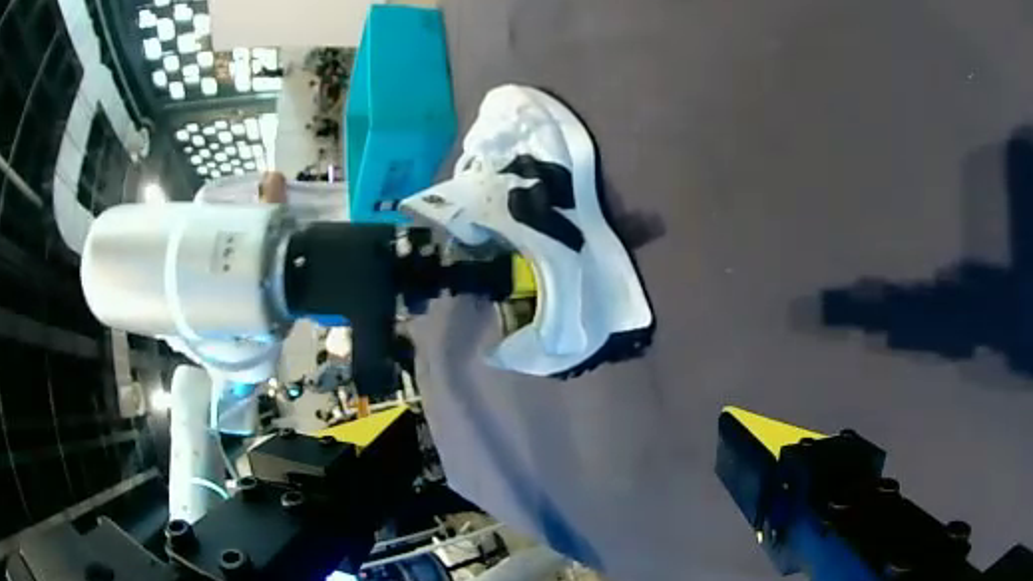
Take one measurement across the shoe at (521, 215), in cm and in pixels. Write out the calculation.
Real size ≈ 23.9 cm
Endpoints: (470, 127), (606, 361)
Size in the image = sqrt((606 - 470)^2 + (361 - 127)^2) = 271 px
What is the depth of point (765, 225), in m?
0.232
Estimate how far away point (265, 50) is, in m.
4.913
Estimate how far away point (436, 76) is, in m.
0.622
